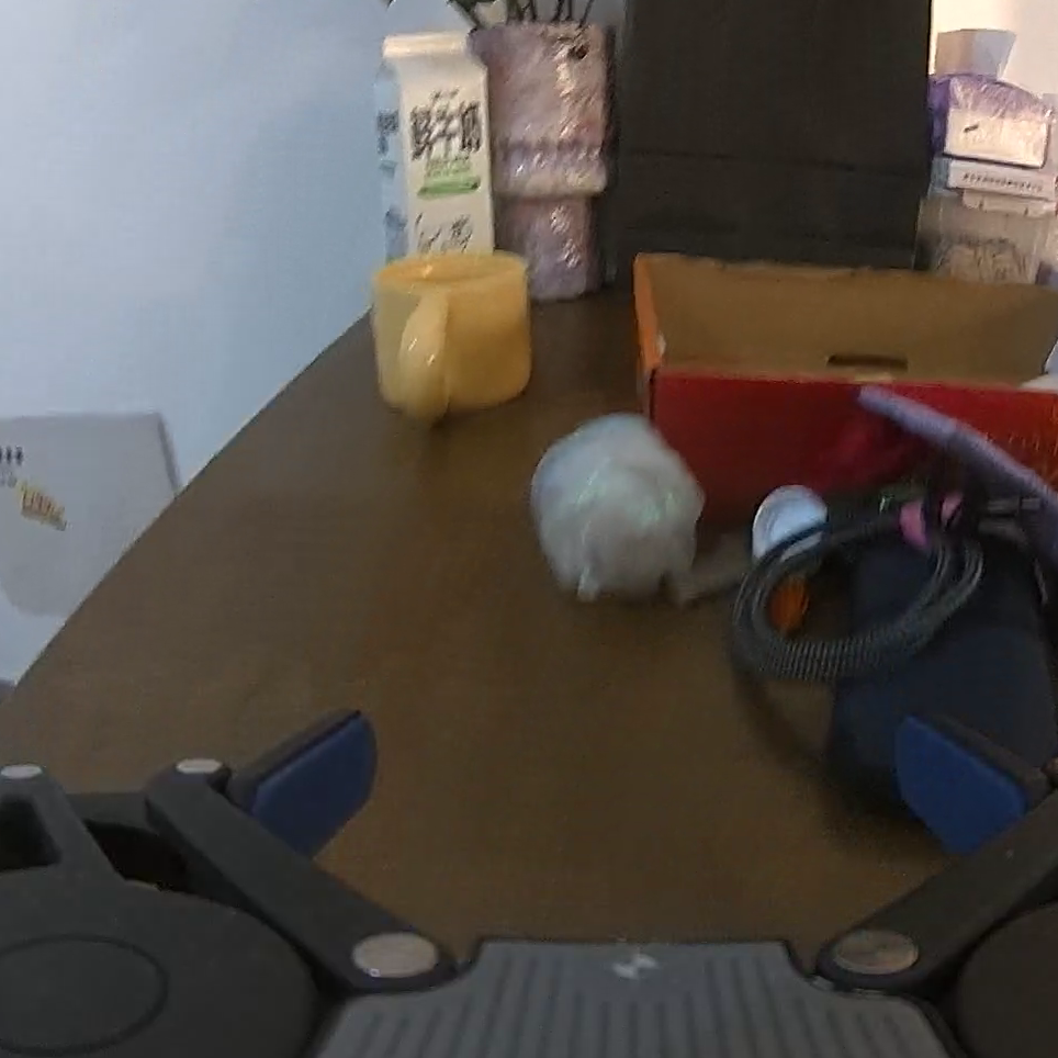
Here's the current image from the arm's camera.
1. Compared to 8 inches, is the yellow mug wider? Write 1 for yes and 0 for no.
0
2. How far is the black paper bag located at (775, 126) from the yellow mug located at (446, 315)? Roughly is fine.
Approx. 14 inches.
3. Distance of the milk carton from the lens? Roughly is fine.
Approx. 23 inches.
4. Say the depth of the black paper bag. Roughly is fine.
Approx. 24 inches.
